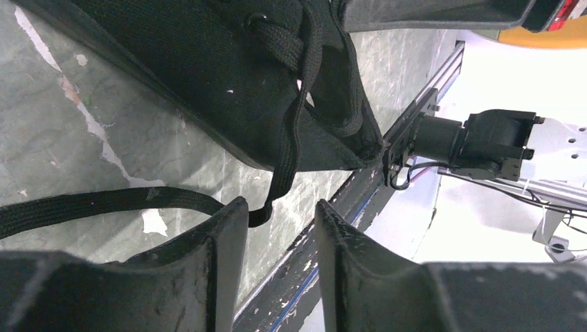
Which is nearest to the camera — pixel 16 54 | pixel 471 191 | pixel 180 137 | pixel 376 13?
pixel 16 54

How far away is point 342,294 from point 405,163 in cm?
40.7

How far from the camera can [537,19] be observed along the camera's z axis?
12.6cm

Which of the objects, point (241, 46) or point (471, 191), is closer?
point (241, 46)

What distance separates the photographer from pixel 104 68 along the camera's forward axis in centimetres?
11.6

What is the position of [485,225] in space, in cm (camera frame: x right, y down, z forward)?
(64.0, 19.2, 98.2)

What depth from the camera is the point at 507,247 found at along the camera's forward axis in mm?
958

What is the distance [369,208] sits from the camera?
0.40 m

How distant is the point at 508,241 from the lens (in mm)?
961

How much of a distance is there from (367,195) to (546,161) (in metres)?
0.20

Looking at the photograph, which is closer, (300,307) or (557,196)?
(300,307)

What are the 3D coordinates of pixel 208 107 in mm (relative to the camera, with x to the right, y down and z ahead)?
(-34, -24, 120)

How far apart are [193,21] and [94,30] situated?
29 millimetres

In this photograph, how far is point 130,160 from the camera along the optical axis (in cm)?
13.4

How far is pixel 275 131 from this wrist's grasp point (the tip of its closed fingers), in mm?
36

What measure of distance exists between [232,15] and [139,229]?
0.11m

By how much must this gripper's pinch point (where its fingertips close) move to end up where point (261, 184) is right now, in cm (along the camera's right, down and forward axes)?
(-1.6, -0.6, 6.3)

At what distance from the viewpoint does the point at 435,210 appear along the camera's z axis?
953 millimetres

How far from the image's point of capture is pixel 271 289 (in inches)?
10.34

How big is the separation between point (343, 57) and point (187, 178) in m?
0.10

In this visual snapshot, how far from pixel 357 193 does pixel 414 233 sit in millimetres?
464

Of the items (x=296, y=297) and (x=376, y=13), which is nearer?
(x=376, y=13)

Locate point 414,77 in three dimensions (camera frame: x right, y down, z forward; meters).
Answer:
(0.170, -0.126, 0.414)

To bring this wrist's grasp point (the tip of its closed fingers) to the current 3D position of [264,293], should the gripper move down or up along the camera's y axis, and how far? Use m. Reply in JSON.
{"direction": "down", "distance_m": 0.090}

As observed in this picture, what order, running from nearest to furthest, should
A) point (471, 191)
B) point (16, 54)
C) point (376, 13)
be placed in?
1. point (16, 54)
2. point (376, 13)
3. point (471, 191)

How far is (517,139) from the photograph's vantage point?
13.90 inches

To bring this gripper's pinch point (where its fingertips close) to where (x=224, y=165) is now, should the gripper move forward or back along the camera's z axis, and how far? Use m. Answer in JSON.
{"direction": "forward", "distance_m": 0.030}
